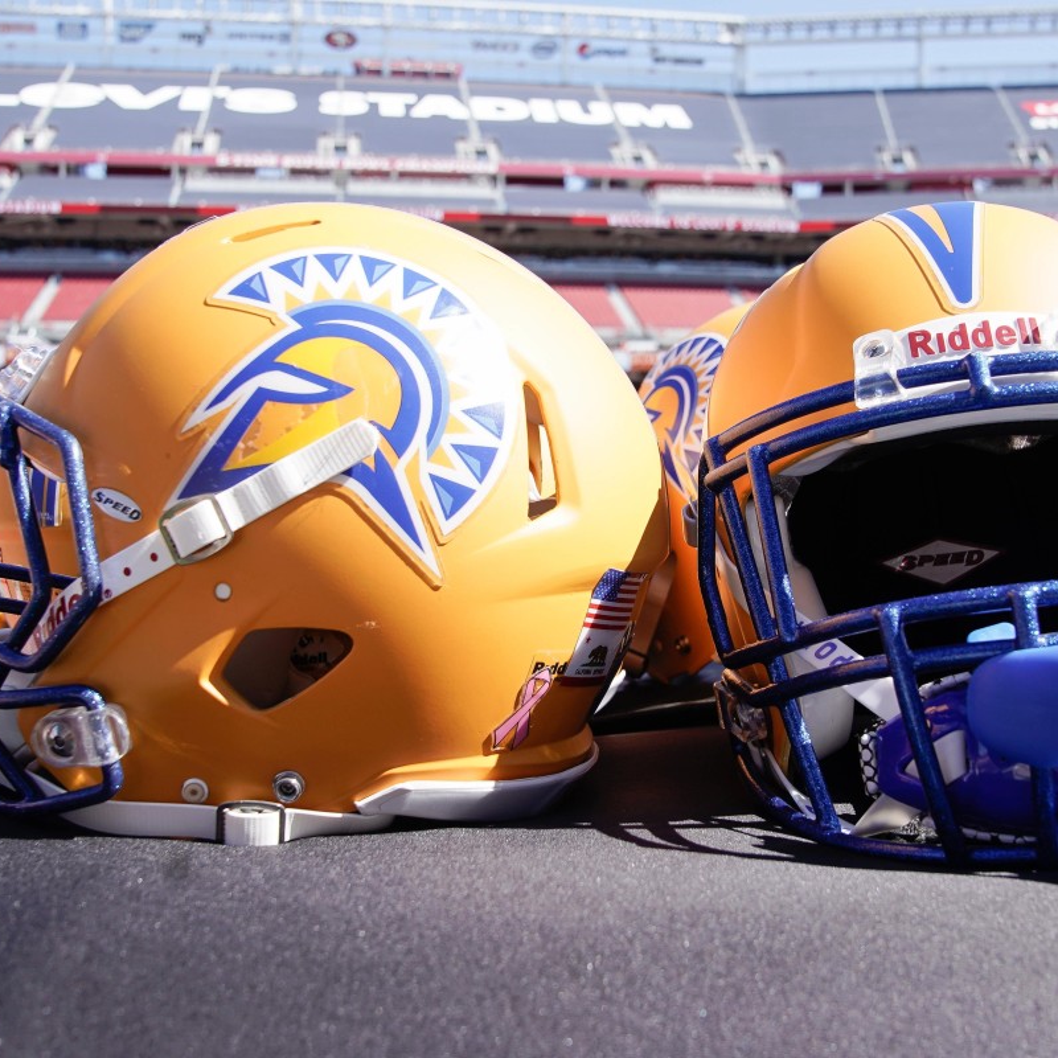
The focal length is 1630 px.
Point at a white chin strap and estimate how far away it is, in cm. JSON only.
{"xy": [218, 517], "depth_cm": 65.7}
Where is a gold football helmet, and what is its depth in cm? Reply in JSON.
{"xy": [291, 541], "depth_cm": 66.6}
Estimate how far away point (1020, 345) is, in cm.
68.5
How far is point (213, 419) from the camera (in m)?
0.67
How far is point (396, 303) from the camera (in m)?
0.70
